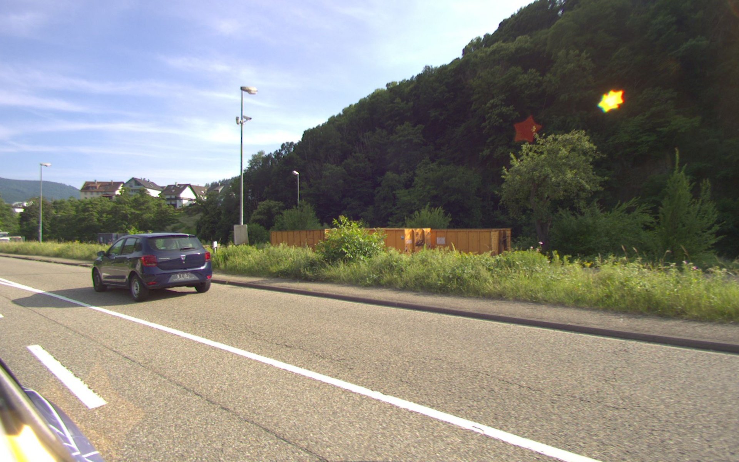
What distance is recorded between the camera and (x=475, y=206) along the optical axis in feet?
256

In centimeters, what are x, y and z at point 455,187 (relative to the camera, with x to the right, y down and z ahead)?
(1814, -819, 7635)

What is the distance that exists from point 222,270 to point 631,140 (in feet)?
269

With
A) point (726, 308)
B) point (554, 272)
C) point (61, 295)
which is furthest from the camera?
point (61, 295)

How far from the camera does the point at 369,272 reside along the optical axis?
991 cm

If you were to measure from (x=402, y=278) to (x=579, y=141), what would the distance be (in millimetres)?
19421

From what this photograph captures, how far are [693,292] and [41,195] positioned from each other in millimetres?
46695

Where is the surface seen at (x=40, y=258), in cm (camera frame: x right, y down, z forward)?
(-2379, 209, 2826)

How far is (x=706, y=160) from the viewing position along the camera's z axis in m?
66.6

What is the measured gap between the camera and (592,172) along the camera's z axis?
23.1m

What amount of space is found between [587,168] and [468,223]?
54.2m

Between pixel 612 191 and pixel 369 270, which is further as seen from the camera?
pixel 612 191

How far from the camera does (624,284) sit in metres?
6.76

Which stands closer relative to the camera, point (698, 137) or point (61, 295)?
point (61, 295)

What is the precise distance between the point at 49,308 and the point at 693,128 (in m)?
93.8

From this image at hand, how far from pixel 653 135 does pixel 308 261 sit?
272ft

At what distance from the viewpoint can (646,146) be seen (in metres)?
70.0

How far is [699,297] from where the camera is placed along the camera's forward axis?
5817 mm

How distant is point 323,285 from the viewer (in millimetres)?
9754

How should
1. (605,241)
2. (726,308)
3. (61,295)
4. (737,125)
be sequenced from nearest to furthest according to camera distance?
(726,308)
(61,295)
(605,241)
(737,125)

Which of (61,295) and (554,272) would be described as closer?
(554,272)

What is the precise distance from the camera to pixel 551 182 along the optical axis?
2162cm

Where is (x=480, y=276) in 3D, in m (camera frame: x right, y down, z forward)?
(2.49, 0.98, 8.24)
